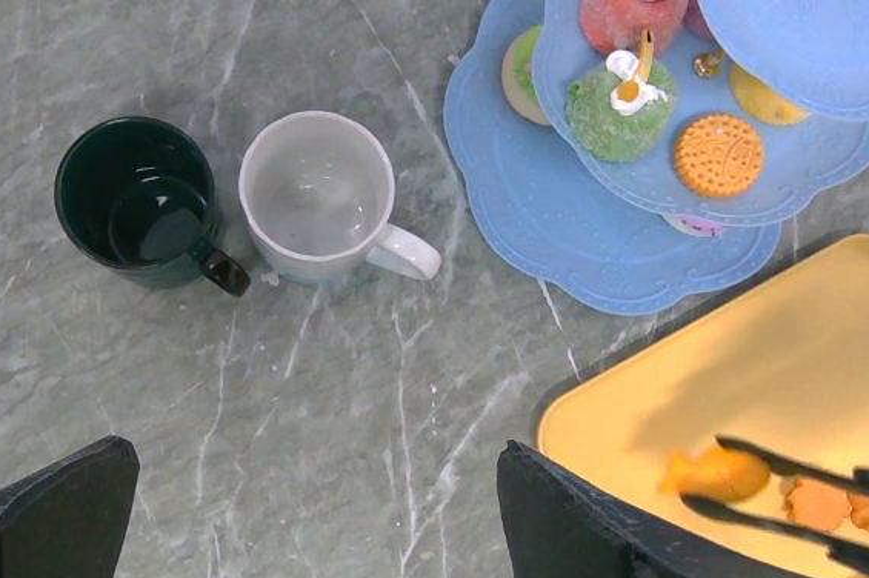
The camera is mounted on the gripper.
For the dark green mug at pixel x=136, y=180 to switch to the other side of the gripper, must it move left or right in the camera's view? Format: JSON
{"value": "right"}
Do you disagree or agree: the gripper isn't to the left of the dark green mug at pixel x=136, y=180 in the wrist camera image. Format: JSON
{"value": "agree"}
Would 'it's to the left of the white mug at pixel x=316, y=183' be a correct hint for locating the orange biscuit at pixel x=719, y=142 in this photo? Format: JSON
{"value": "no"}
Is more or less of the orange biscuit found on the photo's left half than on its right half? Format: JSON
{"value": "less"}
